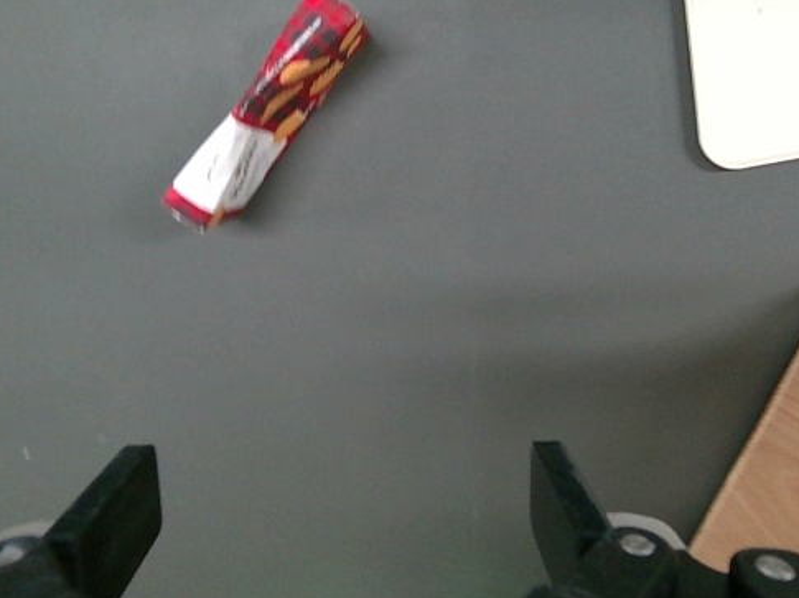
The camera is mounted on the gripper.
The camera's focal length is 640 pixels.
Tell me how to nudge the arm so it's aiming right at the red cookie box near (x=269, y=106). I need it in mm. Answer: 78mm to the left, then 103mm up
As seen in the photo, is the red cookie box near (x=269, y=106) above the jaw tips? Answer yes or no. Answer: yes
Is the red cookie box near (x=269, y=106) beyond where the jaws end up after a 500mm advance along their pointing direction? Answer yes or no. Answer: no
